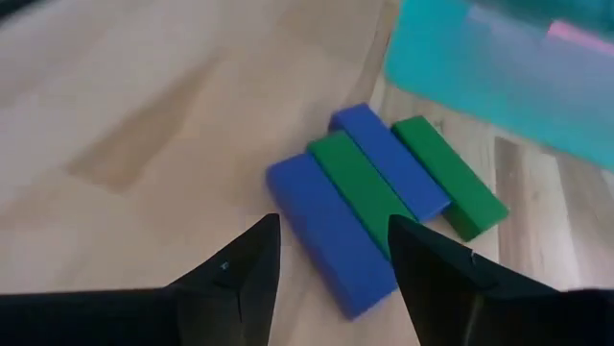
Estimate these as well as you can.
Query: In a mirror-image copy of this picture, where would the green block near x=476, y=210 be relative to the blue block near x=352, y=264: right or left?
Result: left
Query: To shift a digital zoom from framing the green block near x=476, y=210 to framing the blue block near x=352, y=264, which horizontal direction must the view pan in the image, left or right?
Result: left
